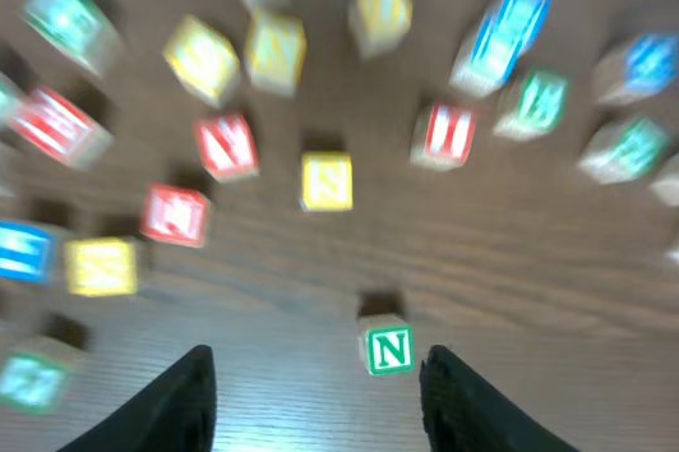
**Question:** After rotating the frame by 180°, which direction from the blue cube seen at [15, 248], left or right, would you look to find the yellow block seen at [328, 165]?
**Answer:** left

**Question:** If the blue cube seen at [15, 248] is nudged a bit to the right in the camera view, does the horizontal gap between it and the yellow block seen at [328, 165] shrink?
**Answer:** yes

